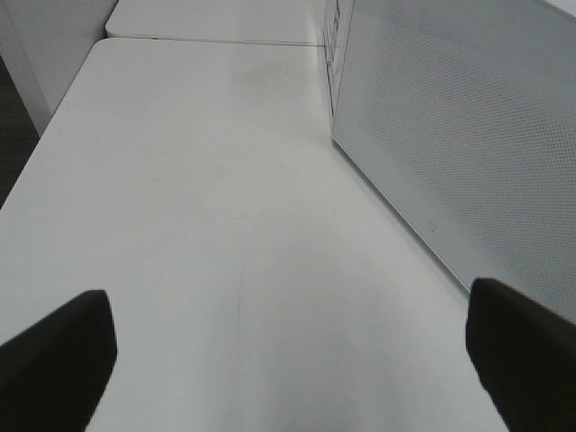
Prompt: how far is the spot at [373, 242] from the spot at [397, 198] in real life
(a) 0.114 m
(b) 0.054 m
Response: (b) 0.054 m

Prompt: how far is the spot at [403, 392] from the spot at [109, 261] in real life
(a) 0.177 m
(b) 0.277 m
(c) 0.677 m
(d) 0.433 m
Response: (b) 0.277 m

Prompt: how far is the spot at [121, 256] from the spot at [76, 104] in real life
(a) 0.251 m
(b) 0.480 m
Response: (a) 0.251 m

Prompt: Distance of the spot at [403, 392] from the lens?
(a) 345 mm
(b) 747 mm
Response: (a) 345 mm

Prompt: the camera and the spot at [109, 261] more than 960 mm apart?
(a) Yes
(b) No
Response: (b) No

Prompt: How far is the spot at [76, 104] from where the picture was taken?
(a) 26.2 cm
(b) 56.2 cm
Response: (b) 56.2 cm

